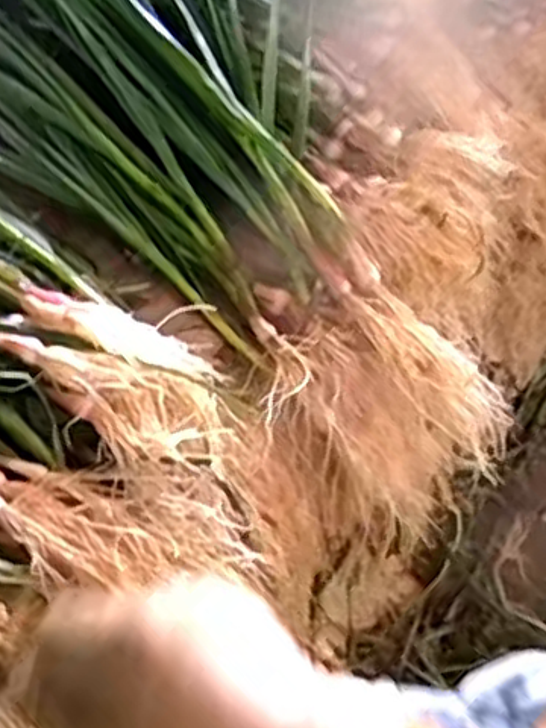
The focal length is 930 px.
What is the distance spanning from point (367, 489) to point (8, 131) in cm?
31.5

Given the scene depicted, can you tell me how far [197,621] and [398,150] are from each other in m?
0.38

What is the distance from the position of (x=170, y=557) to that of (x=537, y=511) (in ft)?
1.63

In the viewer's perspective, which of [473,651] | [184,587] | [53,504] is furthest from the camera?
[473,651]

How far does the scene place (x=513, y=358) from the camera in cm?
91.6

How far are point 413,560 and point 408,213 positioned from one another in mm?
353

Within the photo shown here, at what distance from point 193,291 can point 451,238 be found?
190 millimetres

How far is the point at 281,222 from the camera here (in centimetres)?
56.9

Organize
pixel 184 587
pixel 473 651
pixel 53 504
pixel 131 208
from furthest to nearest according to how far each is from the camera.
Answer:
1. pixel 473 651
2. pixel 131 208
3. pixel 53 504
4. pixel 184 587

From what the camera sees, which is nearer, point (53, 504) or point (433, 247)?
point (53, 504)

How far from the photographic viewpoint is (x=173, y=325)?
0.54m

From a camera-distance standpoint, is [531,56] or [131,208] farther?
[531,56]

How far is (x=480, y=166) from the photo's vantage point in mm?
633

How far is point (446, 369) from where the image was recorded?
0.57m

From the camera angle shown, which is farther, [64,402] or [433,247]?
[433,247]

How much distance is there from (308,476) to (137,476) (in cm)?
13.1

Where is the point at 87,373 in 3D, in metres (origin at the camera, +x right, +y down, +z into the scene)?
(-0.092, 0.005, 0.456)

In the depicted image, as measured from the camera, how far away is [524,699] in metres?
0.31

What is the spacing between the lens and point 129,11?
1.933 feet

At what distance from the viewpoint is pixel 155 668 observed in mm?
310

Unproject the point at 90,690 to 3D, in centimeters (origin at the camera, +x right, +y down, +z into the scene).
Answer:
(-6.3, 11.2, 31.8)

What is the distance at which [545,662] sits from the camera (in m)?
0.33

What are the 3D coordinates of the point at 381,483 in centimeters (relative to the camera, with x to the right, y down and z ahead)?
(6.3, 6.9, 54.6)
